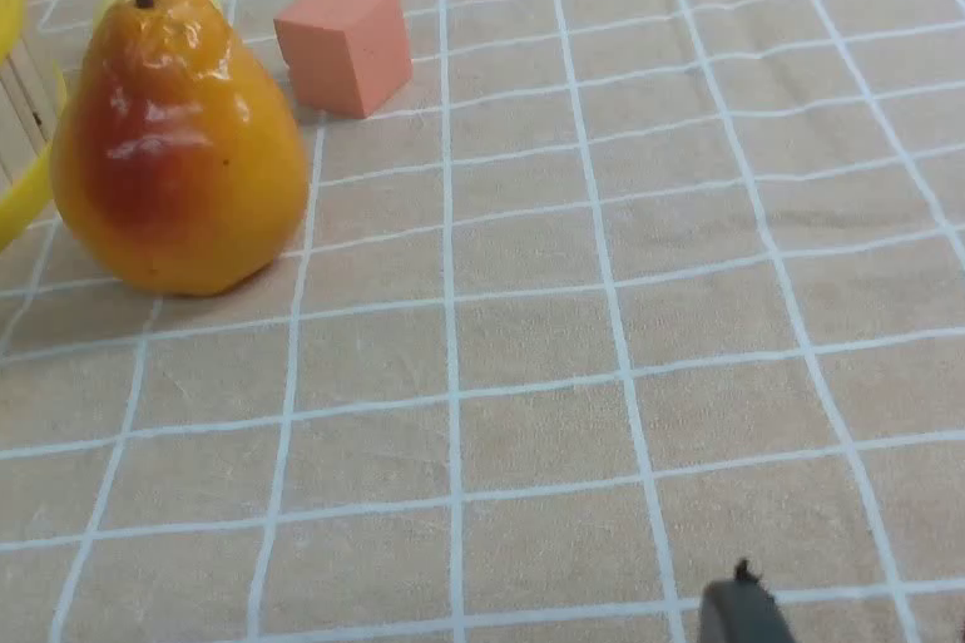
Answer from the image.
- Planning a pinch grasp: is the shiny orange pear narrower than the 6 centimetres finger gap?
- No.
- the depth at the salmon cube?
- 40.6 centimetres.
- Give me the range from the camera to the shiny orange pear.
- 31.9 centimetres.
